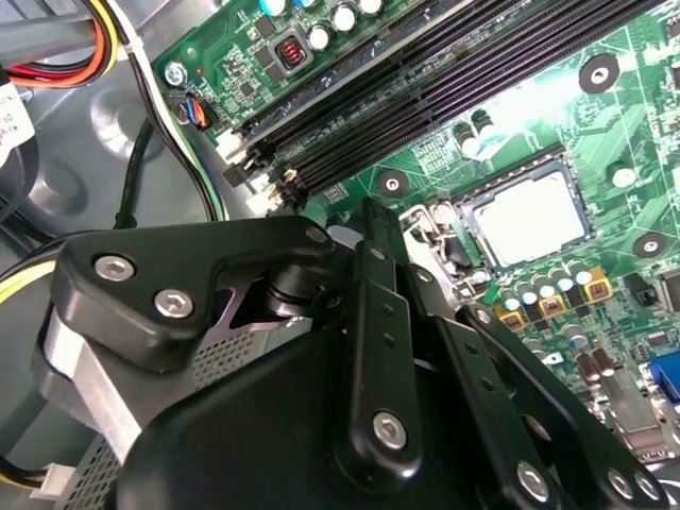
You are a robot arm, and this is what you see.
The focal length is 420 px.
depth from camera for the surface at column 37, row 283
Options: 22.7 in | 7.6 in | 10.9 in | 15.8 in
7.6 in
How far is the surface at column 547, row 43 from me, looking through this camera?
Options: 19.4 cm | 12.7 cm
12.7 cm
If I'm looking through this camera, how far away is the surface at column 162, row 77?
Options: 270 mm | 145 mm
145 mm
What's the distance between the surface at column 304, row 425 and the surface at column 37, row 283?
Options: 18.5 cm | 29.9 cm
18.5 cm
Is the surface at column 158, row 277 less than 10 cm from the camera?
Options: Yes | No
Yes
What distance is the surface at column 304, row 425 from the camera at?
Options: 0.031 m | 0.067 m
0.067 m
